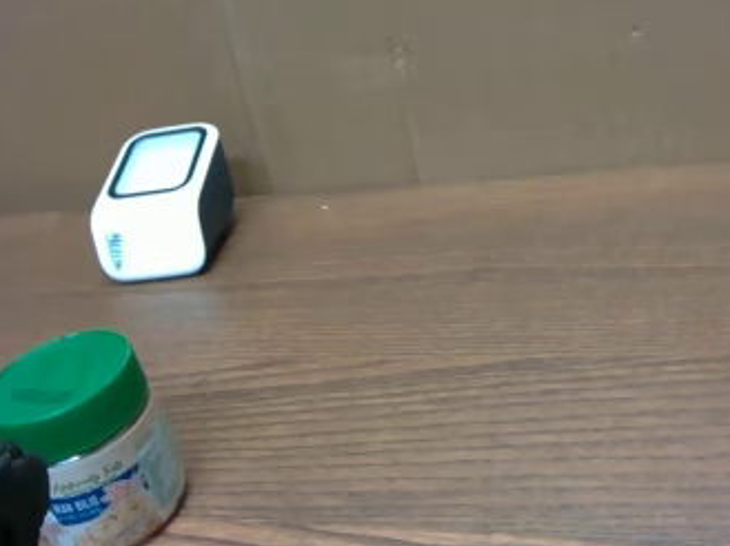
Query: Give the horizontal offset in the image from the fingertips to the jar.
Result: Left by 14.5 cm
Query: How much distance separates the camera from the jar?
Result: 29.9 cm
